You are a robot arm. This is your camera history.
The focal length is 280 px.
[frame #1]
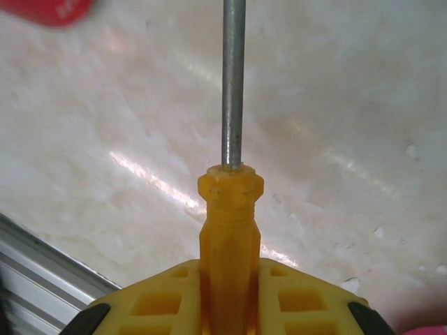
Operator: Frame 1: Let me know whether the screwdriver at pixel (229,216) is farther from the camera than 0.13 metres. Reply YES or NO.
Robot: NO
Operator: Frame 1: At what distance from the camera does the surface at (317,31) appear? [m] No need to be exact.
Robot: Approx. 0.16 metres
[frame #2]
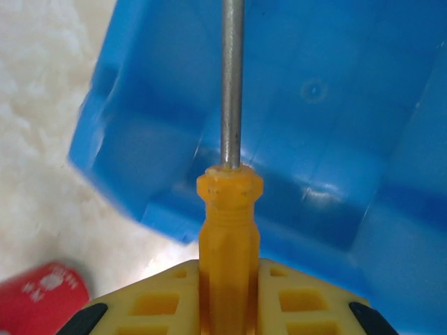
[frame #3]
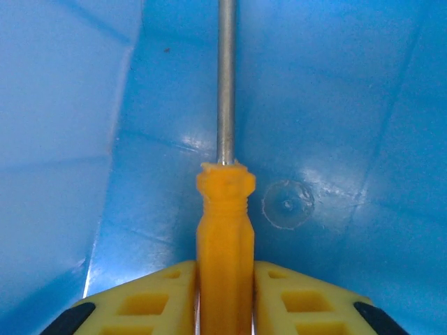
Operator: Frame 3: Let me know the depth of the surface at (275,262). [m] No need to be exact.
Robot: Approx. 0.09 metres
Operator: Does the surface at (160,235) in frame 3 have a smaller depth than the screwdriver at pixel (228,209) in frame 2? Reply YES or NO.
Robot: NO
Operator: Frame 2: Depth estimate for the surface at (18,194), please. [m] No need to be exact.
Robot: Approx. 0.23 metres
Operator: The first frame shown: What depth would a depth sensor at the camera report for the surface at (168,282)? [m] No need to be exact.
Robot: Approx. 0.07 metres
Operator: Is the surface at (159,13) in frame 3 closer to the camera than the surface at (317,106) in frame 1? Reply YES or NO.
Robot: YES
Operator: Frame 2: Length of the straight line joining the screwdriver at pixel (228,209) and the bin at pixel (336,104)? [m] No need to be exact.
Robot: Approx. 0.14 metres
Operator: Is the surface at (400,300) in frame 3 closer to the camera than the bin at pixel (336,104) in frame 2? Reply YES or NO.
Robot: YES
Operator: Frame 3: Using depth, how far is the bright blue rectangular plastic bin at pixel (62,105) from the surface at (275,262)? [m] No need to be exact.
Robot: Approx. 0.08 metres
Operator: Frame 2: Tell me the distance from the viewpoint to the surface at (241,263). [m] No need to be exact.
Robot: Approx. 0.08 metres
